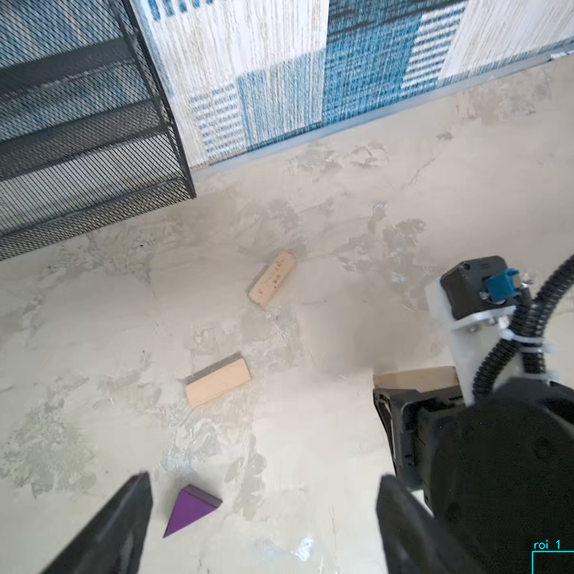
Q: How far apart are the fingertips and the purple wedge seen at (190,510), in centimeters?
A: 28.2
